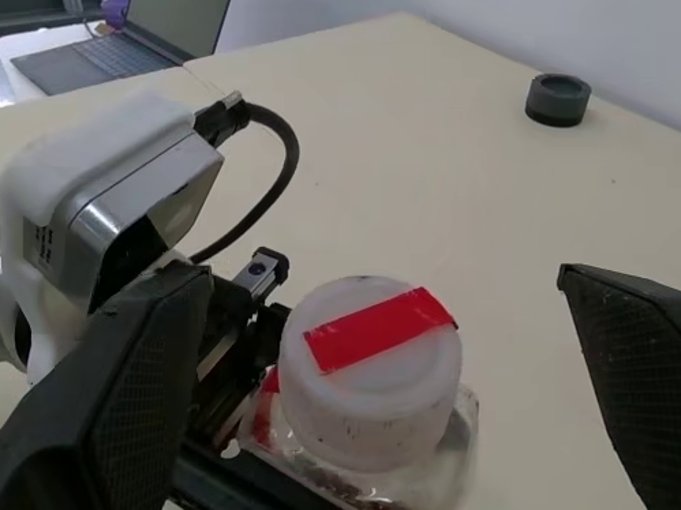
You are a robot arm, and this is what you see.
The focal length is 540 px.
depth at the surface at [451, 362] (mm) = 123
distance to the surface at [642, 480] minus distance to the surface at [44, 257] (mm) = -43
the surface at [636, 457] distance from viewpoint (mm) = 81
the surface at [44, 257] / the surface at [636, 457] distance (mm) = 124
